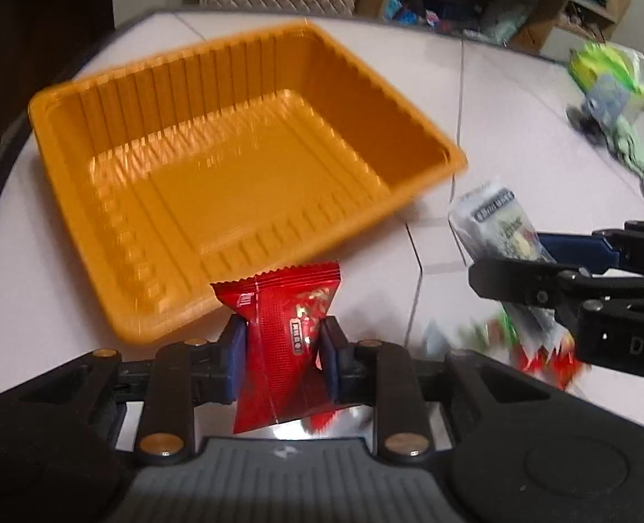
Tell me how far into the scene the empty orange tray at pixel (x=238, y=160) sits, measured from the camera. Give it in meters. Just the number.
0.337
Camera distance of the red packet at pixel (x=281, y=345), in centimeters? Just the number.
14.4
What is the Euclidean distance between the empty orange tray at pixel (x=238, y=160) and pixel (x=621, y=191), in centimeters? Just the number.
52.0
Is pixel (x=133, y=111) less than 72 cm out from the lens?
Yes
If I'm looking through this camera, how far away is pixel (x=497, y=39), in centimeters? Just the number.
117.4
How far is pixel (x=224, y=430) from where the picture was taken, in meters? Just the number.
0.236
